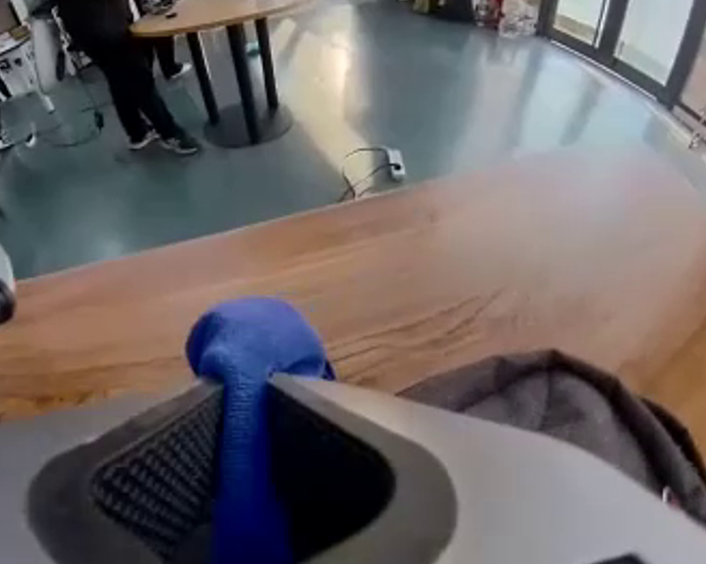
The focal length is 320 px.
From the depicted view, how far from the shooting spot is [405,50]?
2.646m

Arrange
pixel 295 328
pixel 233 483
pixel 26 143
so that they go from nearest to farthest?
pixel 233 483
pixel 295 328
pixel 26 143

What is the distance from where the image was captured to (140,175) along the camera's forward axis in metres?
1.489

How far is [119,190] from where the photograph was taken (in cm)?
141.5

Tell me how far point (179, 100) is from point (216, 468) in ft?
8.657

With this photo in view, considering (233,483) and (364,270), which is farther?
(364,270)

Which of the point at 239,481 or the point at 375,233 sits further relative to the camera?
the point at 375,233

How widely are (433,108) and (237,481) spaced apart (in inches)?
92.93

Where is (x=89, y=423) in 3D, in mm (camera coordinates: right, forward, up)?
(-61, 62, -39)

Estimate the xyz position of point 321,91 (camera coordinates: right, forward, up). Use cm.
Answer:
(-15.7, 208.2, 133.8)

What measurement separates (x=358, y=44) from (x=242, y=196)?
2.329m

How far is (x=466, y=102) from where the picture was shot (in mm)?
2135

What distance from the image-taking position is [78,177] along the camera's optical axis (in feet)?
4.739

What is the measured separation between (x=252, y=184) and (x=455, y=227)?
1378 millimetres

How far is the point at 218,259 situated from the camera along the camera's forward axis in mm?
289

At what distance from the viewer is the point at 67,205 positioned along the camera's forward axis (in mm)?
1322

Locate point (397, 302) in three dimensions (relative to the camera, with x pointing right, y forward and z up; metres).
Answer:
(0.036, 0.282, -0.017)

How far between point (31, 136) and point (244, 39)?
7.577 feet

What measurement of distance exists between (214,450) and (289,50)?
3345mm

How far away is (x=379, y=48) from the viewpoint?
264.3 cm

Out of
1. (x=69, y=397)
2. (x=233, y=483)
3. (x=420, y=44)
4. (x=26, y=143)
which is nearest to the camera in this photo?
(x=233, y=483)

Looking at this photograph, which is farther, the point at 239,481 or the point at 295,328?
the point at 295,328

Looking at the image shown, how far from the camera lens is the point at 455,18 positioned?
3.279m
